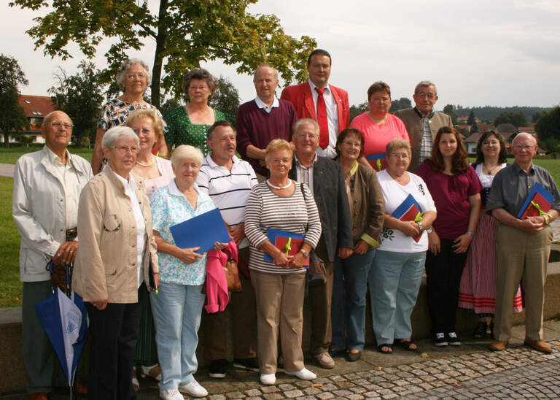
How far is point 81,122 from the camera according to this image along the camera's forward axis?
4916 cm

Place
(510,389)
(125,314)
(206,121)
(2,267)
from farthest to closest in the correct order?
(2,267), (206,121), (510,389), (125,314)

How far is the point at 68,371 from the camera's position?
3.91 metres

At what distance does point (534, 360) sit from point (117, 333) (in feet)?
13.6

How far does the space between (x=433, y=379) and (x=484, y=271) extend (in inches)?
64.2

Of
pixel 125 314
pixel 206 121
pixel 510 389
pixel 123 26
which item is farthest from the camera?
pixel 123 26

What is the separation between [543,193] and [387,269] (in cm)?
188

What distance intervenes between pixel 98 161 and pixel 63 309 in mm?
1472

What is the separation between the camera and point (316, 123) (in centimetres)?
502

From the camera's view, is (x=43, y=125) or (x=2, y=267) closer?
(x=43, y=125)

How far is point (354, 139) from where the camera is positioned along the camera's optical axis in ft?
17.1

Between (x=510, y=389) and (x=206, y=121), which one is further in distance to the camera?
(x=206, y=121)

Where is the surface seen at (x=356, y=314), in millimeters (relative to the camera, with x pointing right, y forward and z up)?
(775, 5320, -1168)

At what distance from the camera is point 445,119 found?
664cm

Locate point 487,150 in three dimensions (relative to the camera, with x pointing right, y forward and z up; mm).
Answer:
(2382, 6004, 565)

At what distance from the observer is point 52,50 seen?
13.5m

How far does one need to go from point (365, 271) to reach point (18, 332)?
10.5 ft

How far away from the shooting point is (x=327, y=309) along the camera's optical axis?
507cm

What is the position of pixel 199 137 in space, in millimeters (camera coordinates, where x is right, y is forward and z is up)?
(-828, 5371, 640)

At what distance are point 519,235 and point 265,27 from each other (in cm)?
1044

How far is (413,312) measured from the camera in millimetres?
5918

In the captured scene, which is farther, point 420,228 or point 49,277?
point 420,228

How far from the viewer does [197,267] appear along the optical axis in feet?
13.9
